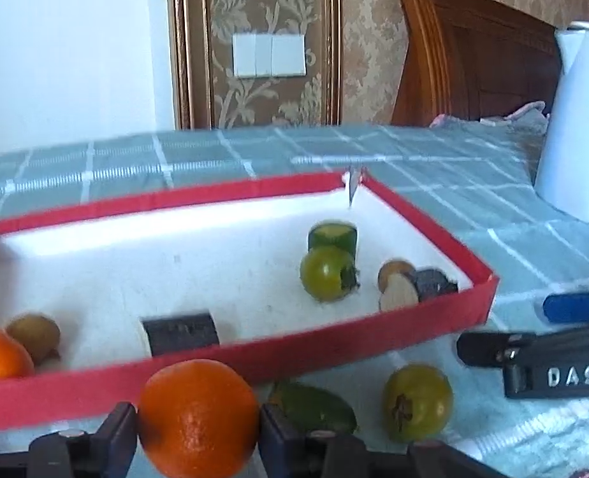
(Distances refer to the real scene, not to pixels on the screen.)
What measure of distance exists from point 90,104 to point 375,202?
668 mm

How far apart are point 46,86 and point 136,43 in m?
0.194

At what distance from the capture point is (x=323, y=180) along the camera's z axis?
0.412 metres

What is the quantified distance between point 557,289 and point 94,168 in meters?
0.491

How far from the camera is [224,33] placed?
0.854 m

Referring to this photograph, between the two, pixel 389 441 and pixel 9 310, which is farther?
pixel 9 310

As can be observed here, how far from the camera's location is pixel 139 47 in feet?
2.781

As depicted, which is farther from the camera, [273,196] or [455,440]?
[273,196]

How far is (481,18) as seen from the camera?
1.268m

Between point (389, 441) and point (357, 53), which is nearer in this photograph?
point (389, 441)

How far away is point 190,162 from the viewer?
53.5 centimetres

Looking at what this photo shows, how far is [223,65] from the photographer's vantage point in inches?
34.54

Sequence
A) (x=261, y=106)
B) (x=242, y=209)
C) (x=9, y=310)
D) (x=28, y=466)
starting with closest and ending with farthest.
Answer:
(x=28, y=466), (x=9, y=310), (x=242, y=209), (x=261, y=106)

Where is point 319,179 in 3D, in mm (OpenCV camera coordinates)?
(22, -52, 410)

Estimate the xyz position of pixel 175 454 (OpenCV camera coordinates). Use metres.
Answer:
(-0.031, 0.058, 0.116)

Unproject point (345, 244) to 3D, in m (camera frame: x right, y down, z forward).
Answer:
(0.033, 0.003, 0.310)

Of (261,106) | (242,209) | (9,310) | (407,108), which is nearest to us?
(9,310)

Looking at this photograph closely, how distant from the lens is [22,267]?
30.4 centimetres

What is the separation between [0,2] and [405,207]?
772 mm

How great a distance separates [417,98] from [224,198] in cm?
93.6

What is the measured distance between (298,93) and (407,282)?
0.822 meters

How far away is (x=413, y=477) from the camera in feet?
0.277

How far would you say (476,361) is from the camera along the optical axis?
22.6cm
